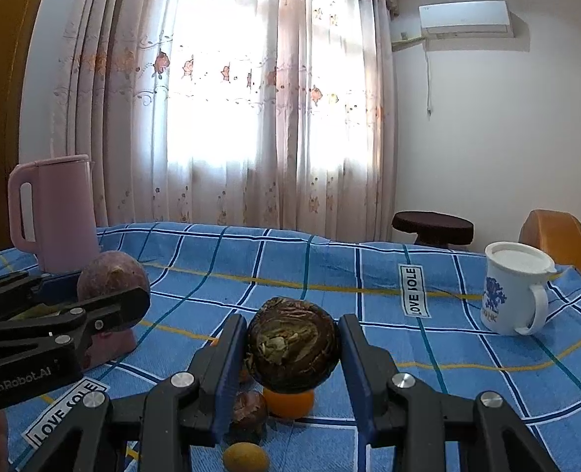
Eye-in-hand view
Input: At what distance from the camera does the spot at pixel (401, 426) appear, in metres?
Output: roughly 0.059 metres
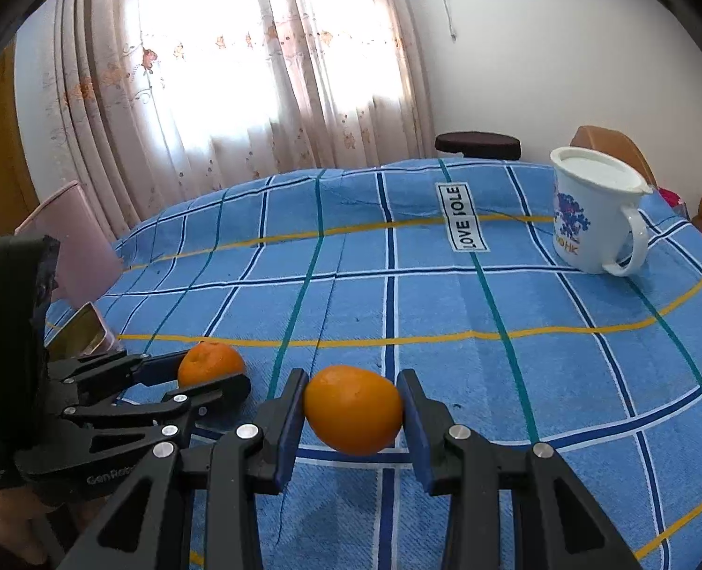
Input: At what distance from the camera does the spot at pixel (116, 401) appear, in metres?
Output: roughly 0.176 metres
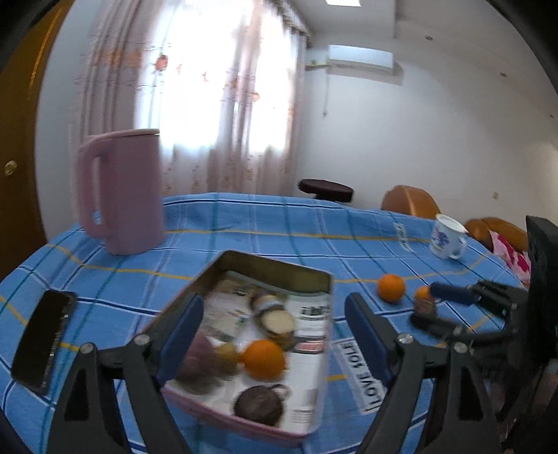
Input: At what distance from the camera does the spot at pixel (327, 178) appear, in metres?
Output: roughly 2.528 metres
